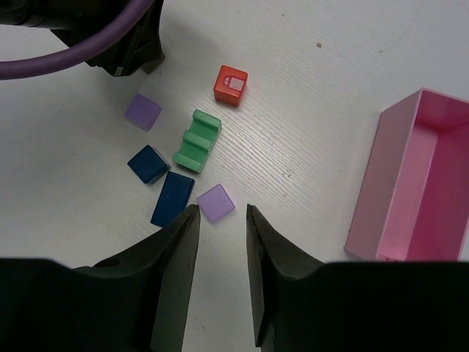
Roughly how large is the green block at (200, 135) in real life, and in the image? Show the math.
Physical size ≈ 5.9 cm
Edges: (185, 166), (210, 115)
Size in the image = sqrt((210 - 185)^2 + (166 - 115)^2) = 57 px
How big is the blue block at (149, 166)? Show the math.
Physical size ≈ 3.3 cm
Edges: (138, 153), (159, 177)
Size in the image = sqrt((159 - 138)^2 + (177 - 153)^2) = 32 px
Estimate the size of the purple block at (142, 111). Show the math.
Physical size ≈ 3.1 cm
Edges: (135, 124), (150, 99)
Size in the image = sqrt((150 - 135)^2 + (124 - 99)^2) = 29 px
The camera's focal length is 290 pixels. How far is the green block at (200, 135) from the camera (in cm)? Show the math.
Depth = focal length * physical size / size in the image = 290 * 5.9 / 57 = 30.0 cm
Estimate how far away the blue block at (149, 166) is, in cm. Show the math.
Depth = focal length * physical size / size in the image = 290 * 3.3 / 32 = 29.9 cm
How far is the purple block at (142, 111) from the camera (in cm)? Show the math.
Depth = focal length * physical size / size in the image = 290 * 3.1 / 29 = 31.0 cm
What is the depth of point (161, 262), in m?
0.078
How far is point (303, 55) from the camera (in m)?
0.332
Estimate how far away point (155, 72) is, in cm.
32.9
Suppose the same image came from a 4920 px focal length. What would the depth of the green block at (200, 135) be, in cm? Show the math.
Depth = focal length * physical size / size in the image = 4920 * 5.9 / 57 = 509.3 cm
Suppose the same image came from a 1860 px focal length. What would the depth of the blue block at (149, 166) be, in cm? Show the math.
Depth = focal length * physical size / size in the image = 1860 * 3.3 / 32 = 191.8 cm
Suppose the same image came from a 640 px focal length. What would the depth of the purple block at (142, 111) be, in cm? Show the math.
Depth = focal length * physical size / size in the image = 640 * 3.1 / 29 = 68.4 cm
